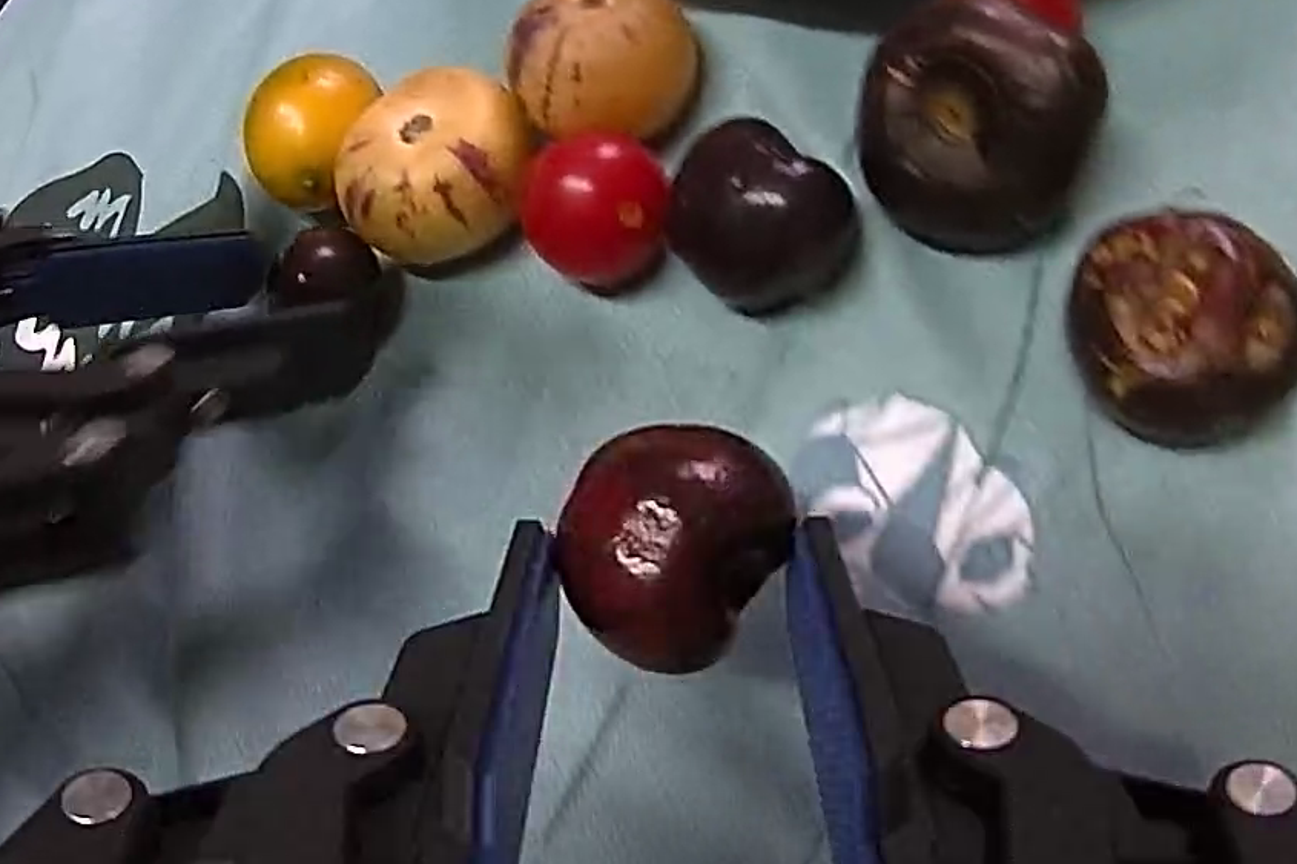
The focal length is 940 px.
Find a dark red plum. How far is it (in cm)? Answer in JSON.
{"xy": [677, 545], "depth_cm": 11.6}
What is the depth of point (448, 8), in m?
0.256
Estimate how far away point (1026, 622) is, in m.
0.137
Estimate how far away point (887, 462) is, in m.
0.158
